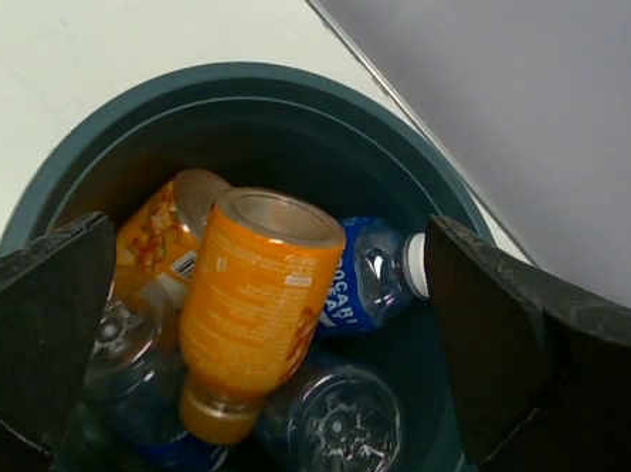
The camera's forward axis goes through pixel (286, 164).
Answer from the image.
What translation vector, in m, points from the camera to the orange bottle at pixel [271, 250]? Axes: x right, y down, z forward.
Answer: (-0.006, 0.035, 0.227)
